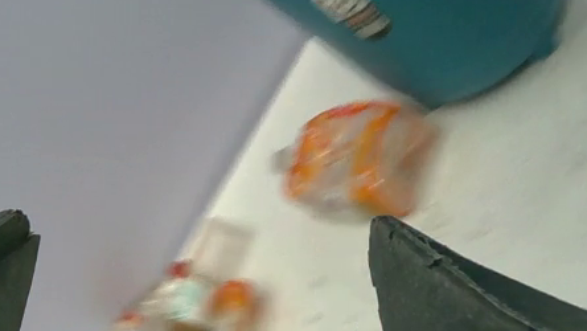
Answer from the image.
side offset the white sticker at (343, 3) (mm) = right: 99
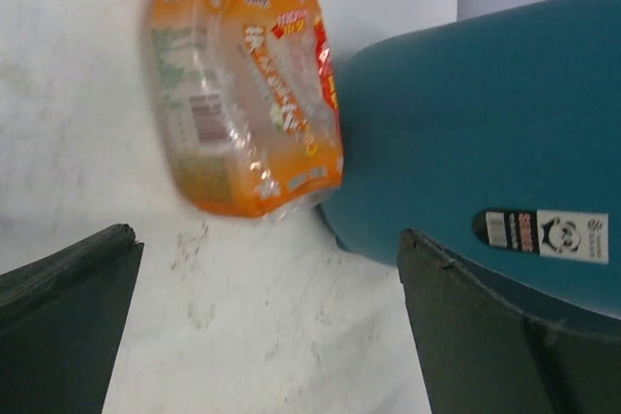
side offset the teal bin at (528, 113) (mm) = right: 142
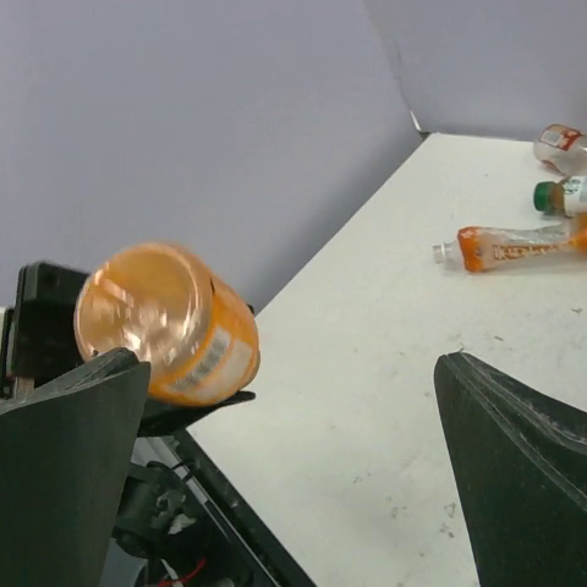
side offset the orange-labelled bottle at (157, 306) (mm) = left: 54
